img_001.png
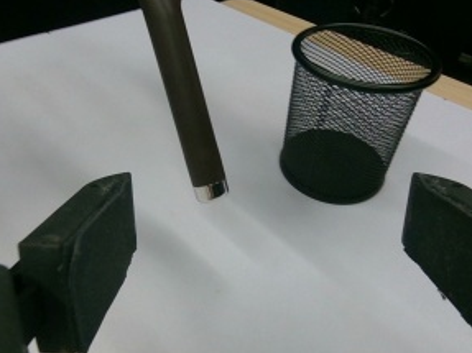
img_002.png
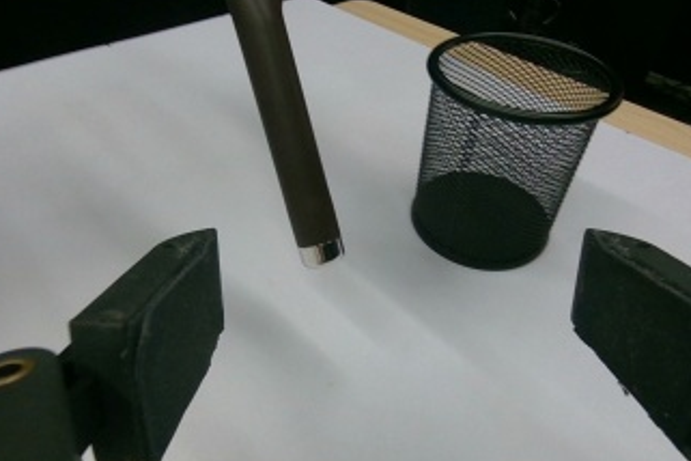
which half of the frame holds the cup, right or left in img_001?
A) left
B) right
B
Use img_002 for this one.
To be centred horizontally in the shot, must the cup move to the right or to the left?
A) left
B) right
A
